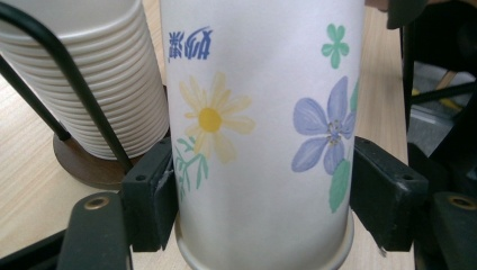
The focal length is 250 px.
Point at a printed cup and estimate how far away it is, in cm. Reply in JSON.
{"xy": [262, 55], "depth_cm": 4.7}
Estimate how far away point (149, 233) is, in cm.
6.2
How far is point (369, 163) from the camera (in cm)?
6.8
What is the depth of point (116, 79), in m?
0.13
